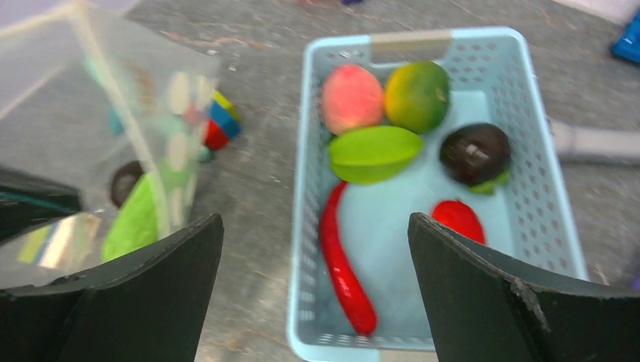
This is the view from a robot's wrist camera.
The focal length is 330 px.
In reality, the green-orange mango is six centimetres wide.
Judging by eye, the dark brown round fruit is thirty centimetres from the camera.
From the lens, the long red chilli is about thirty centimetres away.
